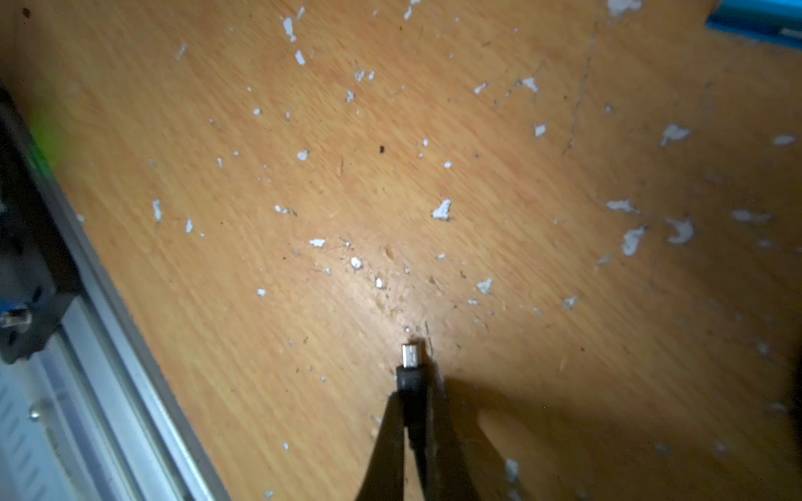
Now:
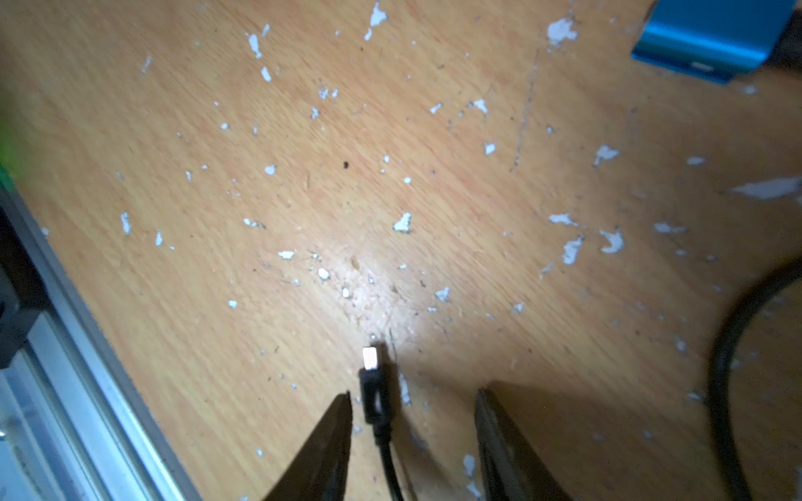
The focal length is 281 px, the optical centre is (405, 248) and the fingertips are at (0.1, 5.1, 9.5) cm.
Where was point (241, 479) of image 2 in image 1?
[266, 472]
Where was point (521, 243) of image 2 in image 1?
[574, 232]
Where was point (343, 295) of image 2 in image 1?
[376, 286]
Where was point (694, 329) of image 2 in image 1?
[779, 330]
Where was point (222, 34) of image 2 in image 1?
[256, 19]
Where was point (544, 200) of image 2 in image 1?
[601, 185]
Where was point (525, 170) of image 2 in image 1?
[580, 153]
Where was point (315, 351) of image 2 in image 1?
[345, 343]
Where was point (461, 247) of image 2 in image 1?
[506, 236]
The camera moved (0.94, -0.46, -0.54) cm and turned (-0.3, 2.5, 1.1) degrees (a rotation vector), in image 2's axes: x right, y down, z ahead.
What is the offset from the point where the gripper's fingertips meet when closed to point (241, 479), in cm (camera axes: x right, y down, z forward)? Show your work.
In image 1: (266, 472)
Lens distortion: small
Corrected for the turn = (266, 472) rotated by (0.3, -2.5, -1.1) degrees = (255, 477)
Shift in x = 255 - 241 = 14 px
Pixels from centre = 255 - 405 = -150 px
Depth = (focal length * move right - pixels from centre * move ahead) / shift = (281 * 0.94 - (-150) * (-0.54)) / 14 = (264.14 - 81) / 14 = 183.14 / 14 = 13.1 cm
Right of the camera ~ -7.7 cm
Down from the camera ~ 10.1 cm
Offset = (right, down, depth) - fingertips = (-7.7, 10.1, 13.1) - (0.1, 5.1, 9.5) = (-7.8, 5.0, 3.6) cm
Would the fingertips close on that exact spot? no
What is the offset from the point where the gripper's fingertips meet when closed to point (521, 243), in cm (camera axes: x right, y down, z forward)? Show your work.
In image 1: (574, 232)
Lens distortion: small
Corrected for the turn = (574, 232) rotated by (0.3, -2.5, -1.1) degrees = (557, 228)
Shift in x = 557 - 521 = 36 px
Pixels from centre = 557 - 405 = 152 px
Depth = (focal length * move right - pixels from centre * move ahead) / shift = (281 * 0.94 - 152 * (-0.54)) / 36 = (264.14 - (-82.08)) / 36 = 346.22 / 36 = 9.6 cm
Right of the camera = (x - centre x) * depth / focal length = (521 - 405) * 9.6 / 281 = 4.0 cm
Down from the camera = (y - centre y) * depth / focal length = (243 - 248) * 9.6 / 281 = -0.2 cm
Offset = (right, down, depth) - fingertips = (4.0, -0.2, 9.6) - (0.1, 5.1, 9.5) = (3.9, -5.3, 0.1) cm
Would the fingertips close on that exact spot? no
